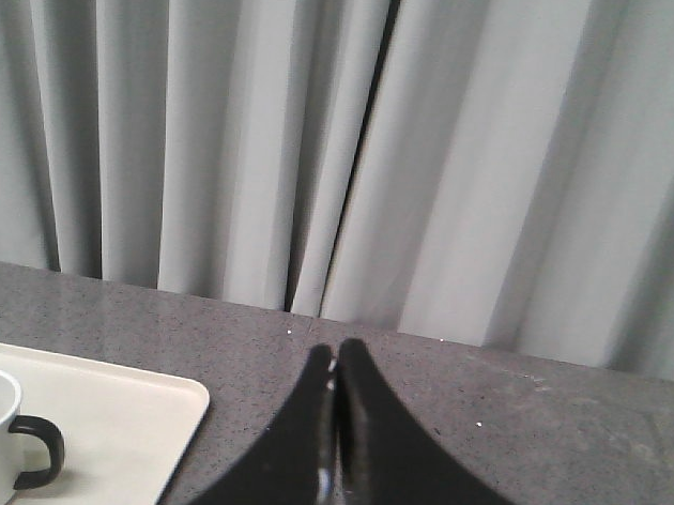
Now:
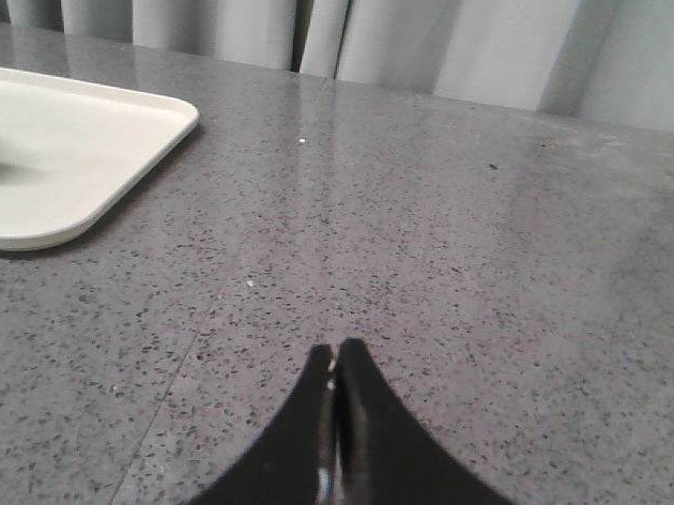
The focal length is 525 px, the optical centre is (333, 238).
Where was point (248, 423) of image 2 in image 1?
out of view
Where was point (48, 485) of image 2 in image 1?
out of view
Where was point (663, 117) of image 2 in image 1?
[587, 351]
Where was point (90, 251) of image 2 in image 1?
out of view
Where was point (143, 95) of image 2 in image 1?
[168, 377]
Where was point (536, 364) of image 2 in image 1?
out of view
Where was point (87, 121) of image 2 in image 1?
[125, 408]
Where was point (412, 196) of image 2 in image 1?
hidden
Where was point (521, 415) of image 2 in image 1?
out of view
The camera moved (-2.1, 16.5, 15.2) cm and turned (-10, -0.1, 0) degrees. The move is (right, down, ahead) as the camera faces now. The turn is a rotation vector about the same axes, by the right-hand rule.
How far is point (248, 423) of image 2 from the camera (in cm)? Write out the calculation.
Same point in image 1: out of view, so can't triangulate
Depth ≈ 19.7 cm
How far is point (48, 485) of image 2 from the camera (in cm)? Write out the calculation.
Same point in image 1: out of view, so can't triangulate
Depth ≈ 16.8 cm
